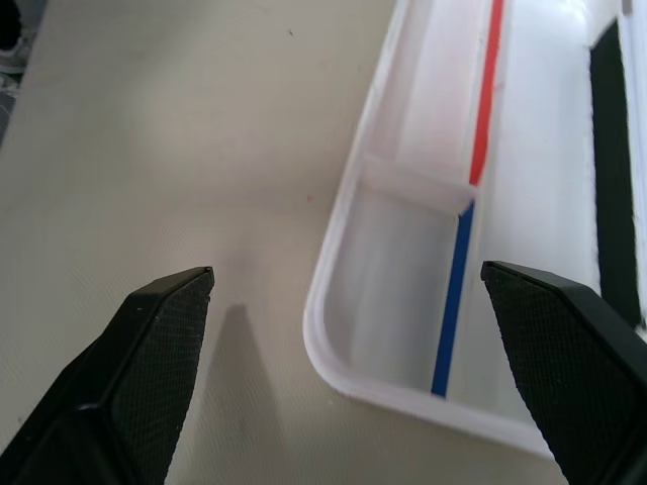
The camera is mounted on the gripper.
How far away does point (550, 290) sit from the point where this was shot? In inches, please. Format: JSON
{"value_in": 2.9}
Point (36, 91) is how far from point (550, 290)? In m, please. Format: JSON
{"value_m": 0.170}
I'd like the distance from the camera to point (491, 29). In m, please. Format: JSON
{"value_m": 0.172}
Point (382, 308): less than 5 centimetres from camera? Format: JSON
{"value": false}
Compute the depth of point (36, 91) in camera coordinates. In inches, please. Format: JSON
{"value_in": 5.5}
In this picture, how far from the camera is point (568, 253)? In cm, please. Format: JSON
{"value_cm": 12.9}
